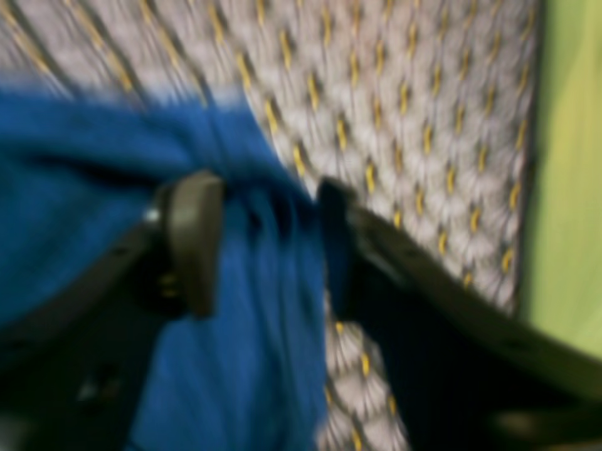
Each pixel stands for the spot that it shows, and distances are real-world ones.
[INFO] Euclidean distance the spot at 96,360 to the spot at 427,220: 177 millimeters
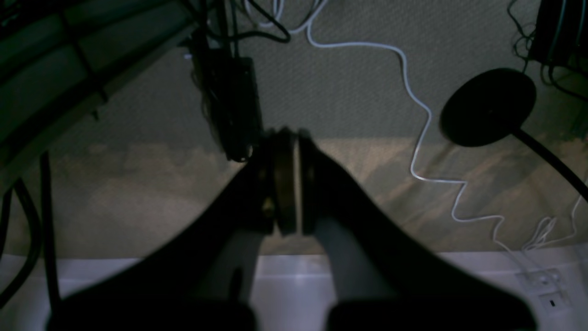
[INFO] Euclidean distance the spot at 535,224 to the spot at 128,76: 1447 millimeters
